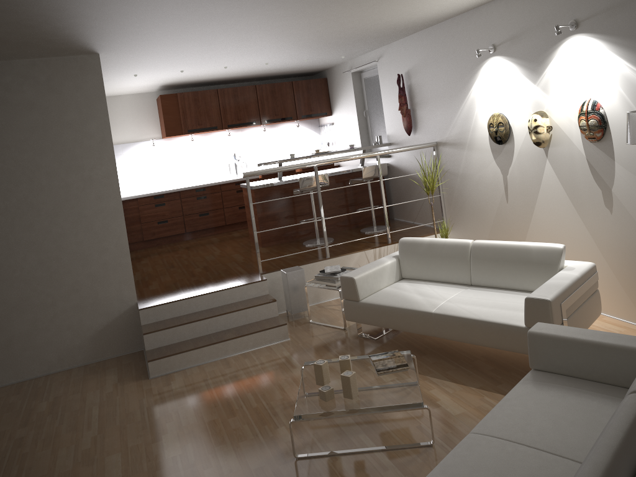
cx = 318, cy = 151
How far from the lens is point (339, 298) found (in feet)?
19.2

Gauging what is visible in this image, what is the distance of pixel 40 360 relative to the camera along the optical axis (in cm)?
482

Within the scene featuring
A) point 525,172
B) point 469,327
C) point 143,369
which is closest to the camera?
point 469,327

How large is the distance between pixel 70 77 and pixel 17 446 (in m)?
2.96

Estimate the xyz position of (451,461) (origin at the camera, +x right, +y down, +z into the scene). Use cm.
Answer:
(55, 128, 224)

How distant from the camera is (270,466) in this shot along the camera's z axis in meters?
3.03

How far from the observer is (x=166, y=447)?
337 cm

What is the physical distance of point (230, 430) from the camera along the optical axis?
137 inches

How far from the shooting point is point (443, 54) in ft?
19.6

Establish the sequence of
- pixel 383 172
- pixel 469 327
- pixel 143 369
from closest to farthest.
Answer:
pixel 469 327, pixel 143 369, pixel 383 172

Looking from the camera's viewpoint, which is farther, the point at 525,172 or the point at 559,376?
the point at 525,172

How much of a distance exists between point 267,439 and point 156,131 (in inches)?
244

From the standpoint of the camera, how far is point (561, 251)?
396cm

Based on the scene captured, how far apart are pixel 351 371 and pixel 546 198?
8.63ft

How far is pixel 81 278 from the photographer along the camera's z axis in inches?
195

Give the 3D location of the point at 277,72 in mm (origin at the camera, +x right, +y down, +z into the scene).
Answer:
(-620, -1225, 8420)

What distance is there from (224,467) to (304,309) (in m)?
2.35

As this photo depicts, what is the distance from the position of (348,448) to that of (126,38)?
3.50 m

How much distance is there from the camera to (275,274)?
561 cm

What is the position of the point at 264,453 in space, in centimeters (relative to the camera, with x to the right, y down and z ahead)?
(-31, 176, 316)

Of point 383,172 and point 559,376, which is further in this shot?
point 383,172

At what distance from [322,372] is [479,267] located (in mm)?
1692

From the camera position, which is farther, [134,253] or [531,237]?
[134,253]
